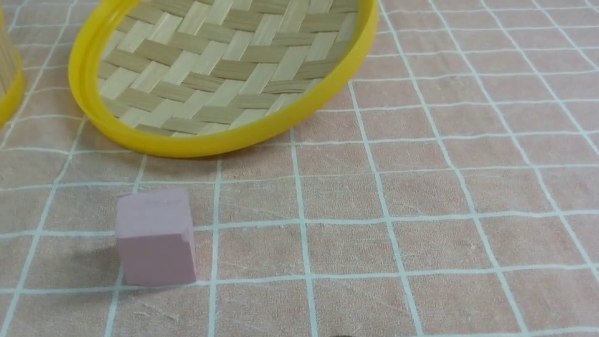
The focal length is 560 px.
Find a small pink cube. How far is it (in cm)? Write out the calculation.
Pixel: (155, 237)
Edge pixels: (151, 191), (159, 286)
Size in pixels = sqrt((159 - 151)^2 + (286 - 191)^2) = 95 px
Real size: about 4.7 cm
Distance from the camera = focal length * real size / size in pixels = 560 * 4.7 / 95 = 27.7 cm
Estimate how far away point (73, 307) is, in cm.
27.7
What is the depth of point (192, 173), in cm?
35.1
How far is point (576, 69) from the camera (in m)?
0.42
